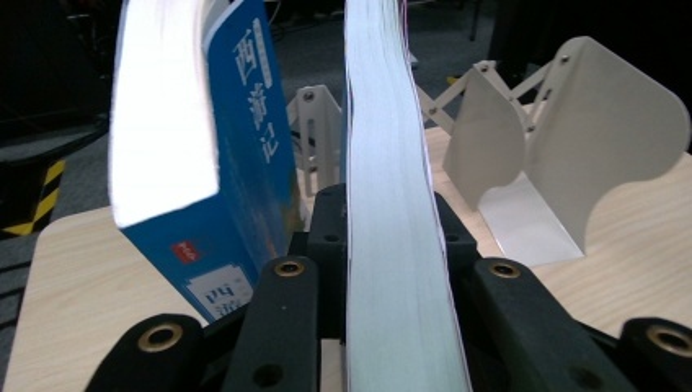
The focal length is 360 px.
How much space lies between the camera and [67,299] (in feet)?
1.084

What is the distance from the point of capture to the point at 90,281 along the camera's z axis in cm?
34.3

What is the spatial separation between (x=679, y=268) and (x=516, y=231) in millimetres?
164

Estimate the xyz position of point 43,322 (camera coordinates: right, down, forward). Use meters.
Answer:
(-0.272, 0.114, 0.317)

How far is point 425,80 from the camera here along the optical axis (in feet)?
5.609

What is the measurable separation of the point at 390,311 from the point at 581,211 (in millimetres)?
382

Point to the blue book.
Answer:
[235,147]

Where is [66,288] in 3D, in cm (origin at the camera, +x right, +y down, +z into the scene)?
(-26.8, 8.9, 33.8)

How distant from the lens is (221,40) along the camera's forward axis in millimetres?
174

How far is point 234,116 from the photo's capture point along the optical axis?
188mm

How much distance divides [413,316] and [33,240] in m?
1.426

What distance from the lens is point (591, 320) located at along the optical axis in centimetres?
32.6

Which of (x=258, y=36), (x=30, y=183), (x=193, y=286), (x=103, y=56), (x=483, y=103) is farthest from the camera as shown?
(x=103, y=56)

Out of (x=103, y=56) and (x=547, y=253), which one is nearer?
(x=547, y=253)

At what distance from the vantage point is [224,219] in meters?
0.109

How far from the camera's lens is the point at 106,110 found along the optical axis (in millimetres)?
1410

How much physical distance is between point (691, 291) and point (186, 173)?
0.470m

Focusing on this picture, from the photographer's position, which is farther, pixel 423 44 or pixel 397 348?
pixel 423 44
